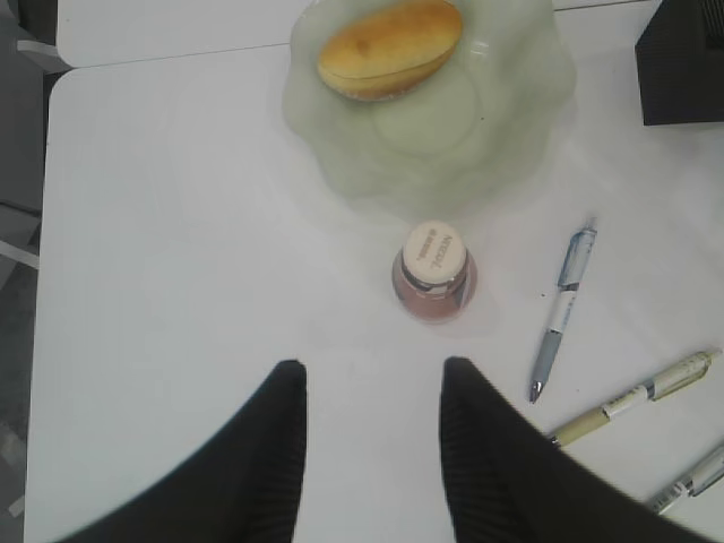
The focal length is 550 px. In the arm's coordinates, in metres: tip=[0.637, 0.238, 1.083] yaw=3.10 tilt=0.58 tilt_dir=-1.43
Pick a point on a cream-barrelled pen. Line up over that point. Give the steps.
Cream-barrelled pen: pixel (692, 368)
Where the gripper would land: (415, 377)
Offset right in the picture ≈ 0.197 m
Offset up in the picture ≈ 0.009 m
Picture right, in the arm's axes = (cos(yaw), sin(yaw)) = (cos(3.10), sin(3.10)) = (-0.999, 0.042)
Picture up, in the arm's axes = (-sin(yaw), cos(yaw)) = (-0.042, -0.999)
Move = offset right * picture right + offset up * picture up = 0.197 * (-0.999, 0.042) + 0.009 * (-0.042, -0.999) = (-0.197, -0.001) m
New position = tip + move = (0.637, 0.238) + (-0.197, -0.001) = (0.440, 0.237) m
Length of the move = sqrt((-0.197)^2 + (-0.001)^2) = 0.197 m
Lined up before moving (within 0.02 m)? 0.197 >= 0.02, so no
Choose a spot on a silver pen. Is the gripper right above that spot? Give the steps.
Silver pen: pixel (582, 242)
Where the gripper would land: (415, 377)
Offset right in the picture ≈ 0.128 m
Offset up in the picture ≈ 0.101 m
Picture right, in the arm's axes = (cos(yaw), sin(yaw)) = (cos(3.10), sin(3.10)) = (-0.999, 0.042)
Picture up, in the arm's axes = (-sin(yaw), cos(yaw)) = (-0.042, -0.999)
Move = offset right * picture right + offset up * picture up = 0.128 * (-0.999, 0.042) + 0.101 * (-0.042, -0.999) = (-0.132, -0.096) m
New position = tip + move = (0.637, 0.238) + (-0.132, -0.096) = (0.505, 0.142) m
Length of the move = sqrt((-0.132)^2 + (-0.096)^2) = 0.163 m
Lined up (within 0.02 m)? 0.163 >= 0.02, so no
